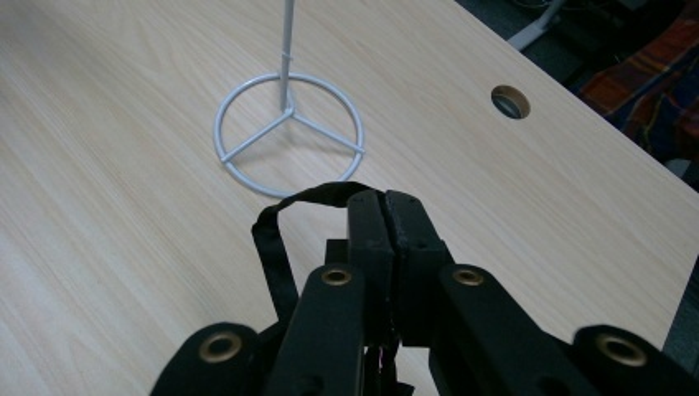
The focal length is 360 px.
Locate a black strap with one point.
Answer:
(274, 248)

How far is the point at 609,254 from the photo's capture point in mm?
353

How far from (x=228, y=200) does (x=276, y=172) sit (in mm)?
48

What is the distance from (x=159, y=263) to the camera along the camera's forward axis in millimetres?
263

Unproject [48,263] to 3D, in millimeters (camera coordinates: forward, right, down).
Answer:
(249, -211, 46)

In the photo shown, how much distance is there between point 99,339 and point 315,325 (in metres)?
0.25

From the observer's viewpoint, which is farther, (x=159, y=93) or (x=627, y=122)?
(x=627, y=122)

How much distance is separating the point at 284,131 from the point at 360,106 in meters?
0.08

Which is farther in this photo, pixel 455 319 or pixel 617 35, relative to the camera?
pixel 617 35

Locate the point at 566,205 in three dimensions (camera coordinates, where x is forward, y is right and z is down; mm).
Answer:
(368, 224, 8)

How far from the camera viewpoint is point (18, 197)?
0.26 metres

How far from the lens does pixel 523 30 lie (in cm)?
145.1

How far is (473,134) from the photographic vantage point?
382mm

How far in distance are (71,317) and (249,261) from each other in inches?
4.72

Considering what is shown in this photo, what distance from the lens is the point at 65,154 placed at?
11.17 inches

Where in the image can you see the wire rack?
[289, 114]

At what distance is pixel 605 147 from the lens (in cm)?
41.7

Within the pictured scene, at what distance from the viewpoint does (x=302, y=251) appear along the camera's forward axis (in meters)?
0.29

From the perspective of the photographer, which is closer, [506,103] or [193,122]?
[193,122]
